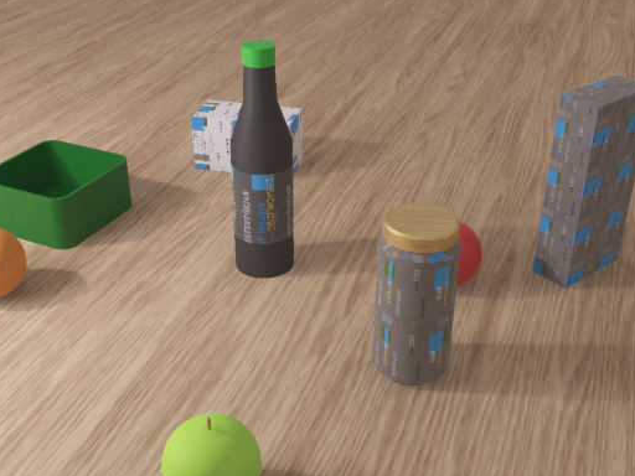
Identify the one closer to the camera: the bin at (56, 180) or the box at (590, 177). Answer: the box
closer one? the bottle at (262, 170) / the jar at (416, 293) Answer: the jar
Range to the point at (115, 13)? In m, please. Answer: 1.703 m
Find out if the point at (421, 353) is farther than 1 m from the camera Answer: no
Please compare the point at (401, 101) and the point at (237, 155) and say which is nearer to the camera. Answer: the point at (237, 155)
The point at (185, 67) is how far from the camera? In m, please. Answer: 1.409 m
